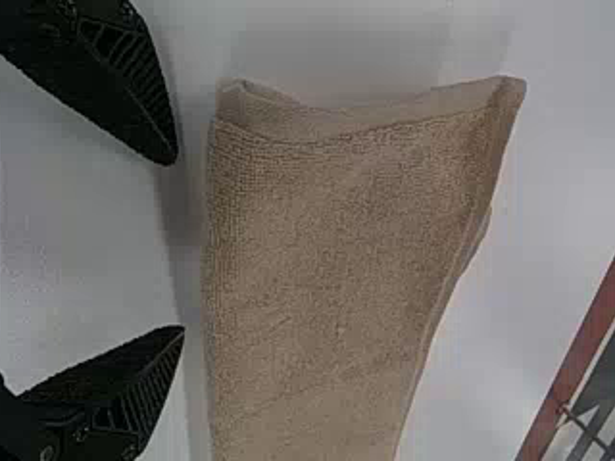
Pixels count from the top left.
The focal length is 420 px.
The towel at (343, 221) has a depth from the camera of 22.5 centimeters.
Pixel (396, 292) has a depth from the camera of 26.9 centimeters.
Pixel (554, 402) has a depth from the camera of 296.1 centimeters.
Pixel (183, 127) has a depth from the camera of 18.2 centimeters.
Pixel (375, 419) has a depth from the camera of 32.4 centimeters.
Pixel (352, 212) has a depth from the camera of 22.4 centimeters.
